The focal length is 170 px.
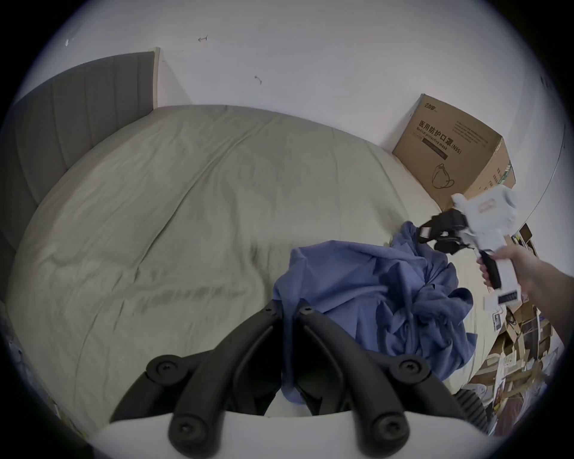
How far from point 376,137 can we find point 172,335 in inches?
49.03

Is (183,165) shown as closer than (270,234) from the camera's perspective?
No

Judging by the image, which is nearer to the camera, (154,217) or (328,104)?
(154,217)

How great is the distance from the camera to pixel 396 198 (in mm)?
441

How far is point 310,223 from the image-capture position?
10.62 inches

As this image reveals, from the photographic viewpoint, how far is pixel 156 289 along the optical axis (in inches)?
5.73

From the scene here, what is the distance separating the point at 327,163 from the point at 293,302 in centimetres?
42.7

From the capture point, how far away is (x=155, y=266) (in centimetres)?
16.0

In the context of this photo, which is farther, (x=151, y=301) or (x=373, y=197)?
(x=373, y=197)

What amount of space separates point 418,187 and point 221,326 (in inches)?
35.20

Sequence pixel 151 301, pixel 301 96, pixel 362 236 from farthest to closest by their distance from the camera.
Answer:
pixel 301 96 → pixel 362 236 → pixel 151 301

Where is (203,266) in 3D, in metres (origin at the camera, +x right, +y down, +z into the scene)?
(-0.098, 0.042, 0.181)

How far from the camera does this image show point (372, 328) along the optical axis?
0.174m

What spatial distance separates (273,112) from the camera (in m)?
0.739

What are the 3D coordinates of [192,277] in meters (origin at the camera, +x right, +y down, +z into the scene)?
(-0.107, 0.054, 0.168)

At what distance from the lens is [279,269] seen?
8.05 inches

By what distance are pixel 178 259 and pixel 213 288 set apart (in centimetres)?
5.8

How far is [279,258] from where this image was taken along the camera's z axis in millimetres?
214

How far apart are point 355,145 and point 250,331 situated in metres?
0.846

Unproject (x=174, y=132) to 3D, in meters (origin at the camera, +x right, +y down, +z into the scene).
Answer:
(-0.345, -0.299, 0.389)

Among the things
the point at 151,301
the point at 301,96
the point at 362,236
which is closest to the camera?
the point at 151,301

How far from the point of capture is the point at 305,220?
272 mm

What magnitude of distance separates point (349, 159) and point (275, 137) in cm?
26.0
